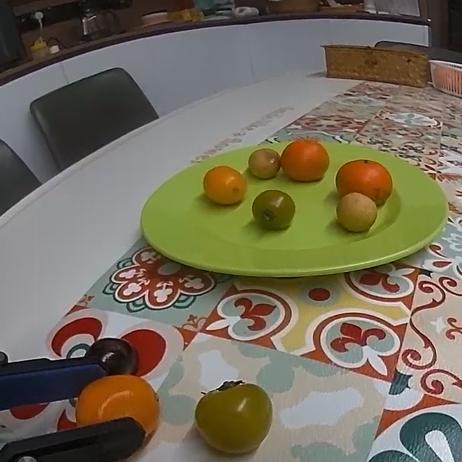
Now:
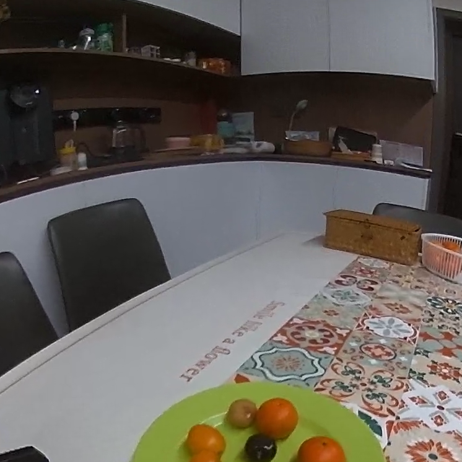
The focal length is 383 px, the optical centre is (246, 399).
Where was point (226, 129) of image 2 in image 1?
[204, 3]
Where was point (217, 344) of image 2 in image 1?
[226, 138]
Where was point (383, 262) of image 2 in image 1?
[392, 85]
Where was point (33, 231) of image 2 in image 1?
[15, 115]
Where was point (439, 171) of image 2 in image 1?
[438, 24]
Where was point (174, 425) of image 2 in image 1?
[187, 186]
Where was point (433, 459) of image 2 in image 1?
out of view
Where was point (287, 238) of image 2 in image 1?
[286, 75]
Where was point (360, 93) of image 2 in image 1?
out of view
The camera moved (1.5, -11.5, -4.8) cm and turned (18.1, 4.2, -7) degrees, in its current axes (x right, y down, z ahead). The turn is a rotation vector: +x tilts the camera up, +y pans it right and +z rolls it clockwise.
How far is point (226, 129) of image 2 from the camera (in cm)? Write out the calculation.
In image 1: (204, 3)
Lens distortion: too large to triangulate
Depth by eye: about 193.6 cm
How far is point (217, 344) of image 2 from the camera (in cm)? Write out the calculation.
In image 1: (226, 138)
Lens distortion: too large to triangulate
Depth by eye: about 52.6 cm
